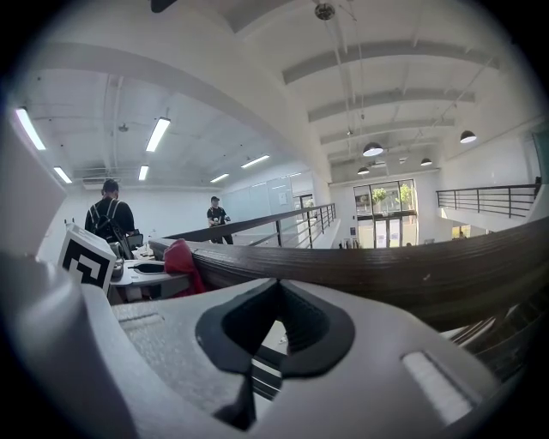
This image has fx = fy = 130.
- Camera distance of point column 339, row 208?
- 6.84 m
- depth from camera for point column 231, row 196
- 6.42 m
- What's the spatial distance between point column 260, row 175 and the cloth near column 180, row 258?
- 5.75 m
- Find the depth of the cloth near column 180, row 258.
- 0.17 m
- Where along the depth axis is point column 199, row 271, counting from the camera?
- 0.20 m
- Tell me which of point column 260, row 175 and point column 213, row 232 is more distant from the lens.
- point column 260, row 175
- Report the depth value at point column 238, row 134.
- 3.70 m
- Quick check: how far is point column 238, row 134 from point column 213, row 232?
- 4.04 m
